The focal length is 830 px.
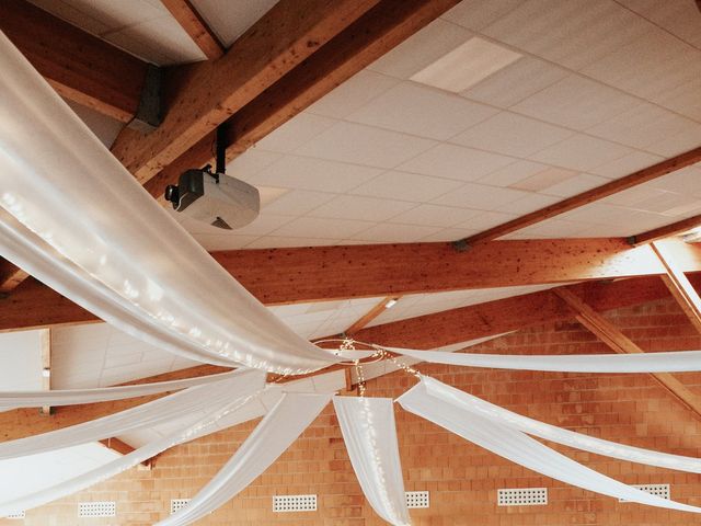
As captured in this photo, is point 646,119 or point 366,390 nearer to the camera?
point 646,119

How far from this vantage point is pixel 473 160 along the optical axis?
15.8 feet

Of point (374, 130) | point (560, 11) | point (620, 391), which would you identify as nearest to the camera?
point (560, 11)

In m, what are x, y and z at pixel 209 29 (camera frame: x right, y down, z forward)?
(-0.54, -0.90, 3.16)

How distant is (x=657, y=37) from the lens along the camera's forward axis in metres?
3.49

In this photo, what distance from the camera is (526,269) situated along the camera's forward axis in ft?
24.6

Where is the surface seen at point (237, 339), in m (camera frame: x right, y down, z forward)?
(-0.44, 0.29, 3.18)

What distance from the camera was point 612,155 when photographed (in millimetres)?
5141

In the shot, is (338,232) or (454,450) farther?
(454,450)

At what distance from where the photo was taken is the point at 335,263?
6.34 meters

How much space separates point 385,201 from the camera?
533 cm

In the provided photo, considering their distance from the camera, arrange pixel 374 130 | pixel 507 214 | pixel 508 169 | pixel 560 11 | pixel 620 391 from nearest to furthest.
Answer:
pixel 560 11, pixel 374 130, pixel 508 169, pixel 507 214, pixel 620 391

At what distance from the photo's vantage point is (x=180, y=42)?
10.8ft

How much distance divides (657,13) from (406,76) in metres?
1.03

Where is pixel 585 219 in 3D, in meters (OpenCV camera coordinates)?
(2.00, -0.37, 7.01)

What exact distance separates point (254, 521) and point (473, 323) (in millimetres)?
3960

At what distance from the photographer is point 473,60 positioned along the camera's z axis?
347 cm

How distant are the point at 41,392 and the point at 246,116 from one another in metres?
1.60

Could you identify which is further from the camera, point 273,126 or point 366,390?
point 366,390

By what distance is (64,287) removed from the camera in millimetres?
2842

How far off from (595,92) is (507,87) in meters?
0.51

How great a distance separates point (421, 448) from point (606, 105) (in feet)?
24.7

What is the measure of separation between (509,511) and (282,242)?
6.32 m
